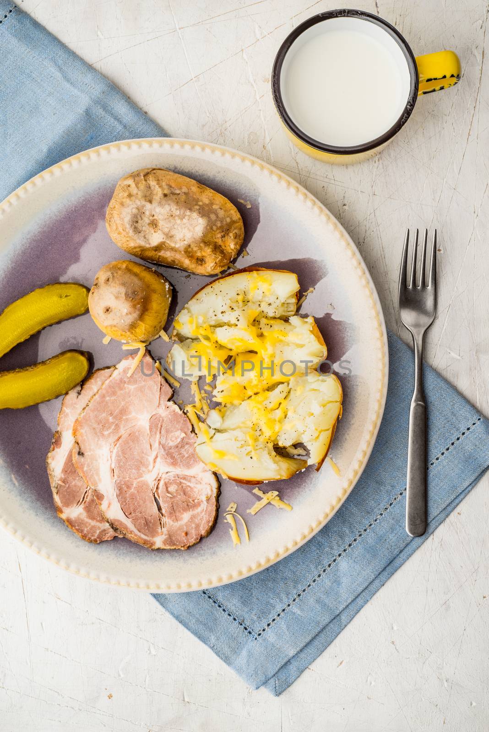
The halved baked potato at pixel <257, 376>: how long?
Roughly 12.7 centimetres
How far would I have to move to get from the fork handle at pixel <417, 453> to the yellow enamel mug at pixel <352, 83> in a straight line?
Roughly 22.6 centimetres
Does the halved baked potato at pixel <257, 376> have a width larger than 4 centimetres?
Yep
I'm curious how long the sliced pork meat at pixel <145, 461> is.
Roughly 12.0 centimetres
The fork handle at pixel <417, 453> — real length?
Roughly 12.6 centimetres
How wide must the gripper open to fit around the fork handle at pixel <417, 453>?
Roughly 1.1 centimetres
